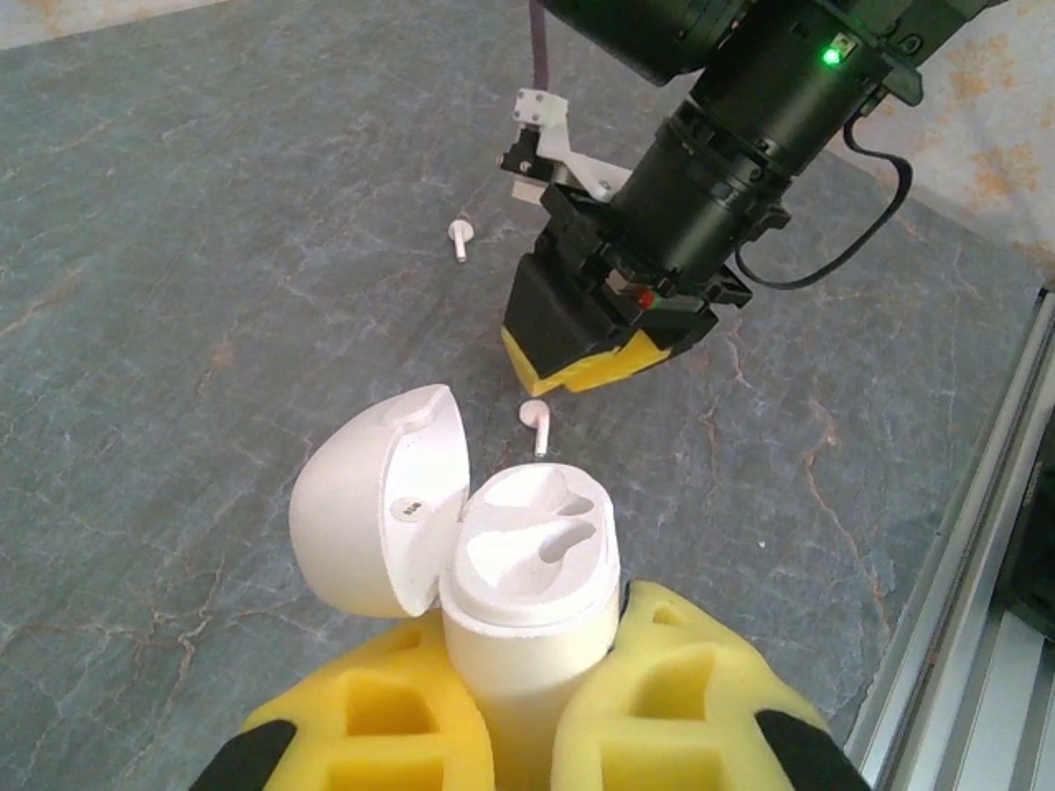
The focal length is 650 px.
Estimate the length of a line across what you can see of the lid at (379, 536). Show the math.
True span ≈ 2.8 cm
Endpoints: (379, 404), (379, 617)
Span in pixels = 617 − 404 = 213 px
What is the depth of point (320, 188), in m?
0.449
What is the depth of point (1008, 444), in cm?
42.6
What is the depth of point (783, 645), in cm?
31.2
